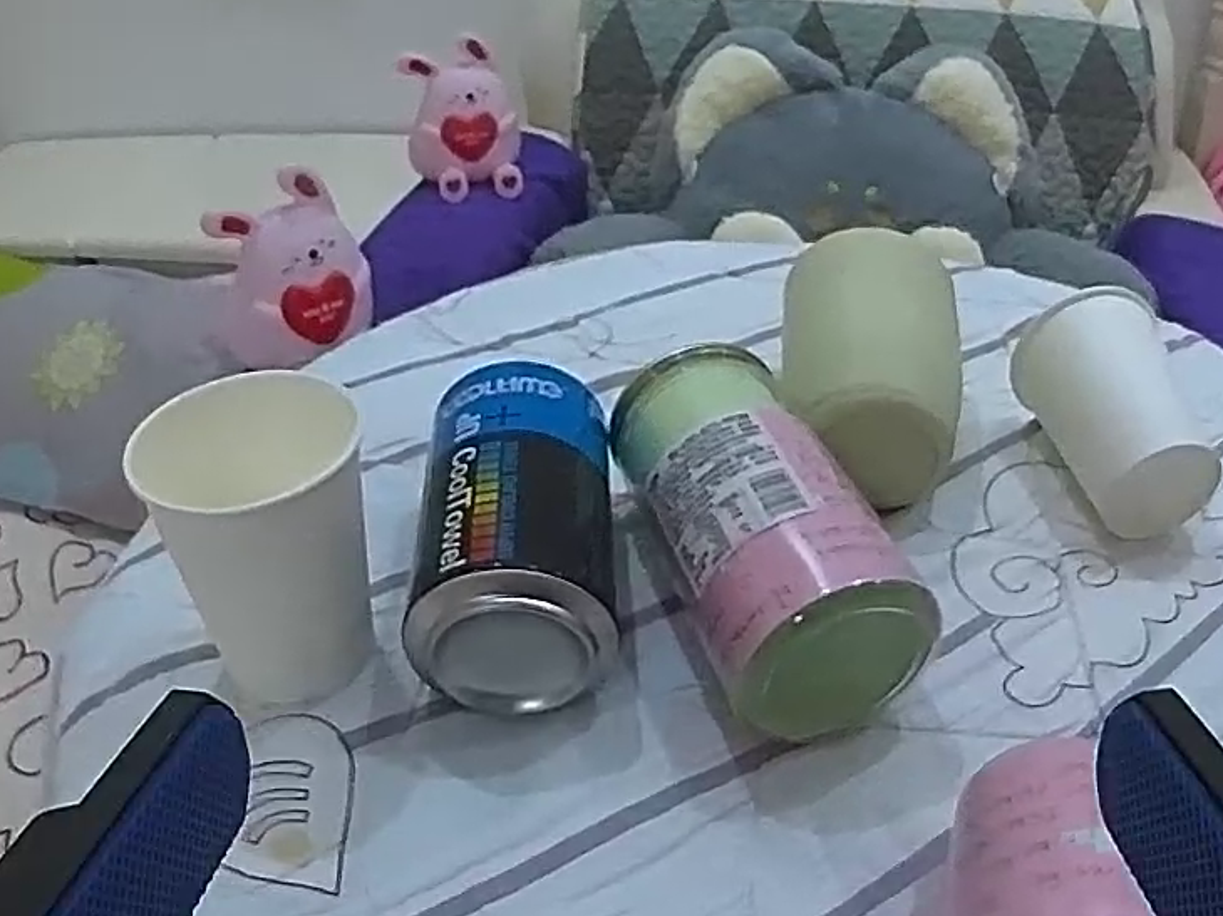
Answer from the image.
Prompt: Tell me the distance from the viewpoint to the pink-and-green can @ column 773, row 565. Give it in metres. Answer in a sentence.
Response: The pink-and-green can @ column 773, row 565 lies at roughly 0.288 m from the camera.

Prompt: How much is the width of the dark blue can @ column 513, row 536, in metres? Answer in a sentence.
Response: The width of the dark blue can @ column 513, row 536 is 0.060 m.

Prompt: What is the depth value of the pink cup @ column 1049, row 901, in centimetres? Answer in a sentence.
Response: The estimated depth of the pink cup @ column 1049, row 901 from the camera is 19.8 cm.

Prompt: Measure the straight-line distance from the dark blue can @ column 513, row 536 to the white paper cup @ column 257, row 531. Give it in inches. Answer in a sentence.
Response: Measured point to point, the dark blue can @ column 513, row 536 and the white paper cup @ column 257, row 531 are 2.9 in apart.

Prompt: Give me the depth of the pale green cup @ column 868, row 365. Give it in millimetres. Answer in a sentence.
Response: Along the camera's viewing axis, the pale green cup @ column 868, row 365 is 381 mm out.

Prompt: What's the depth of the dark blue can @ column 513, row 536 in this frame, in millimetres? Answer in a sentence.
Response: The camera is separated from the dark blue can @ column 513, row 536 by 293 mm.

